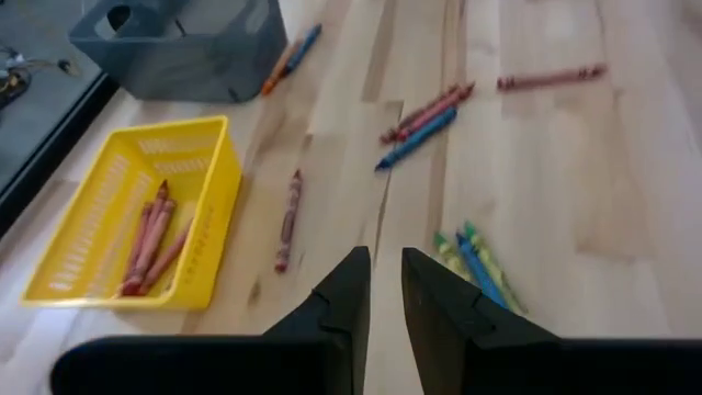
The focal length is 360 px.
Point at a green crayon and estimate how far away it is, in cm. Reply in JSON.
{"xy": [498, 275], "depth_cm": 23.0}
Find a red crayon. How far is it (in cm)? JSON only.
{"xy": [512, 82], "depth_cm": 32.0}
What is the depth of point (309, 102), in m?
0.359
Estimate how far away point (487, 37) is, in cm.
36.3
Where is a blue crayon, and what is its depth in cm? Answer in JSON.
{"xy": [444, 119], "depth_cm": 30.7}
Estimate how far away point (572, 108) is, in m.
0.296
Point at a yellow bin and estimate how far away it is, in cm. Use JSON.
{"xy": [181, 153], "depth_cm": 30.9}
